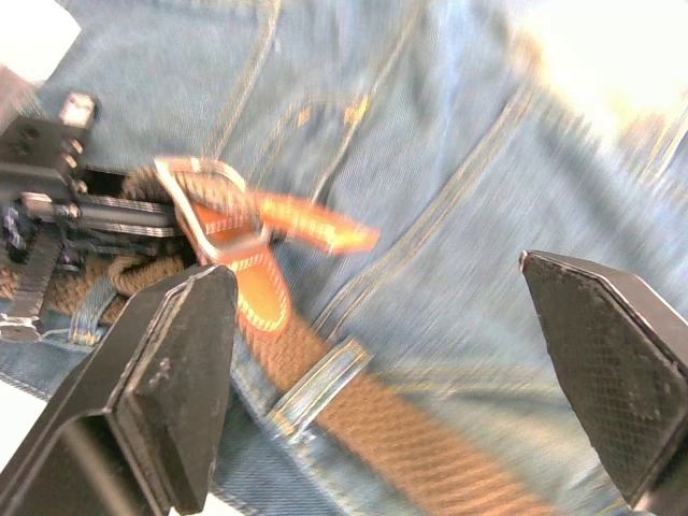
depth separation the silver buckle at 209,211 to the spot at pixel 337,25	129 millimeters.
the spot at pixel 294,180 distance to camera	234 millimeters.
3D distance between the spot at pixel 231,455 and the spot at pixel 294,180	139 millimeters.
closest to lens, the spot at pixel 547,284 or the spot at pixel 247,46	The spot at pixel 547,284.
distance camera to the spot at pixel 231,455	173 millimeters.
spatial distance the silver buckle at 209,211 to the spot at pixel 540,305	122 millimeters.
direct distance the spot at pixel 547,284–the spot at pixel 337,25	265 millimeters.
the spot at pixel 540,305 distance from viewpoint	98 millimeters.
